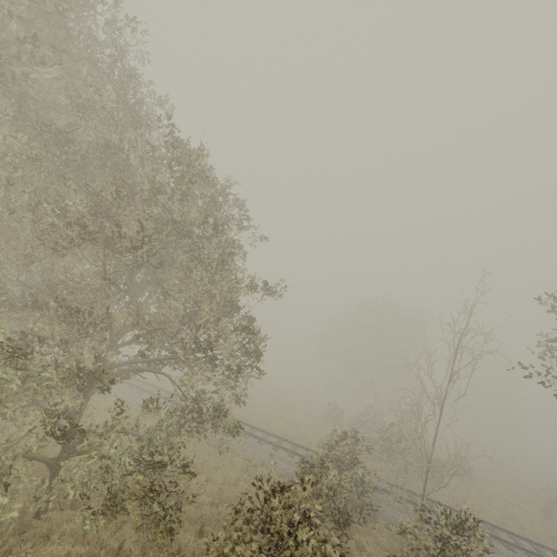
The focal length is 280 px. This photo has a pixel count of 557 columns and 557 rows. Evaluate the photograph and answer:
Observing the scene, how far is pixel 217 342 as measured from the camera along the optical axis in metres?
8.36

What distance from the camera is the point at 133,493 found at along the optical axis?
6.40 metres

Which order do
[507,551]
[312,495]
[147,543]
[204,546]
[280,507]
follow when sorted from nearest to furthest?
[280,507] → [204,546] → [147,543] → [312,495] → [507,551]

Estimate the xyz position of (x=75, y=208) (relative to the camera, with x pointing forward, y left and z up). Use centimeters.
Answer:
(588, 429, 148)

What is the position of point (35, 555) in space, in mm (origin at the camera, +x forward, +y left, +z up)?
(6441, 5626, -6411)

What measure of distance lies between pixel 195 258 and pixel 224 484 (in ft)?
35.3

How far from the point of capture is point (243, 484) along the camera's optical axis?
12.5m

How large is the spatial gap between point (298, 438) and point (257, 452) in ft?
16.6

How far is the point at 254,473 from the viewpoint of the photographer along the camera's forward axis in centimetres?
1362

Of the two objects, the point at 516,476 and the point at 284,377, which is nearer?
the point at 516,476

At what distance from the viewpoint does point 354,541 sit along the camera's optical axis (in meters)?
10.9

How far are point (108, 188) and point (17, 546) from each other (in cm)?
907

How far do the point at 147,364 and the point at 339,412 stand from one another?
24.0m

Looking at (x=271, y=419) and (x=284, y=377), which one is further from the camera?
(x=284, y=377)

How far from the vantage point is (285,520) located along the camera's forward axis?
20.4 ft

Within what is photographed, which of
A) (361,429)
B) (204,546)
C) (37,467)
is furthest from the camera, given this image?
(361,429)

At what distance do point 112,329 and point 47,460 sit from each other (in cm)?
383

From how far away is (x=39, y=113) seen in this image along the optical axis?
6.89 metres

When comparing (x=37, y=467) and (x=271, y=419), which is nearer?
(x=37, y=467)

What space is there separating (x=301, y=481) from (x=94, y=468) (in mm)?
4537
